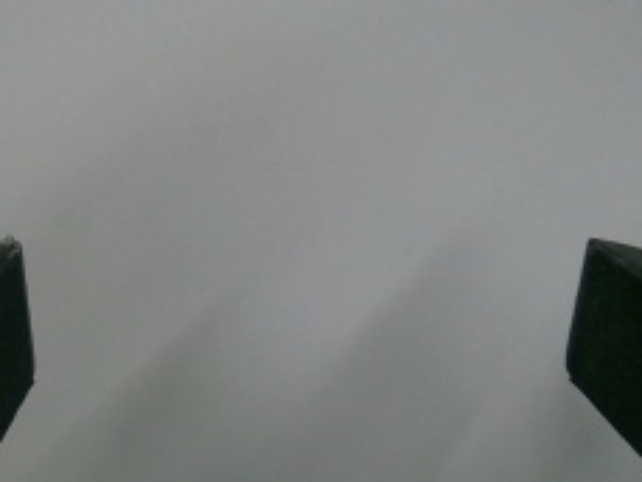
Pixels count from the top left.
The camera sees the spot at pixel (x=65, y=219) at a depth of 6 inches.
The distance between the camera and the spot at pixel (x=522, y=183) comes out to 6 inches.
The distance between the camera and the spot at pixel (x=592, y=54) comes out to 6 inches.
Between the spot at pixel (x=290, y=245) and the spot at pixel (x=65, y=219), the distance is 2 inches.
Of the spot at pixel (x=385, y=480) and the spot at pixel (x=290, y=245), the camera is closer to the spot at pixel (x=385, y=480).
